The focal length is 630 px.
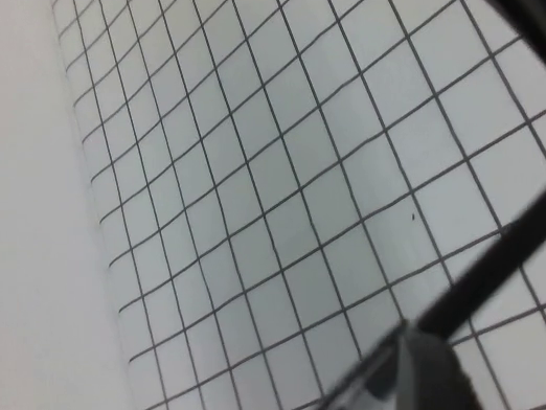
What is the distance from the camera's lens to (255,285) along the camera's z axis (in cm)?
49.8

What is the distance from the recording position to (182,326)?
1.785 ft

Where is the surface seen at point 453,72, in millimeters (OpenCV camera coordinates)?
(113, -83, 403)

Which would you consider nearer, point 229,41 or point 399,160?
point 399,160

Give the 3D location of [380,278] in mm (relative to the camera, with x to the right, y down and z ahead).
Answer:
(72, 50, 425)

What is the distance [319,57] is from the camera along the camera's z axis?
482mm

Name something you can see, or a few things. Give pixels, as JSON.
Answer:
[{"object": "pen", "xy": [519, 243]}]

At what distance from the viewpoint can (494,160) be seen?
14.88 inches

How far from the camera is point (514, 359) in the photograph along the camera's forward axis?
14.20 inches

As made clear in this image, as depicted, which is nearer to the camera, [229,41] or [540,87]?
[540,87]

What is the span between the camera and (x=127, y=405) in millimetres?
544

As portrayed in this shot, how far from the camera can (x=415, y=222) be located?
1.356ft

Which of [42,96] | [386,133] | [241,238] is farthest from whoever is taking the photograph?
[42,96]

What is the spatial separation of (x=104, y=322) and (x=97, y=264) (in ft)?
0.191

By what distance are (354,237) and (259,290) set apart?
0.314 feet

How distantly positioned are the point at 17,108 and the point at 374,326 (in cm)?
39.7

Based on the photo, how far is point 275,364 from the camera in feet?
1.557

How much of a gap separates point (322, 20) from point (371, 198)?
0.145 meters
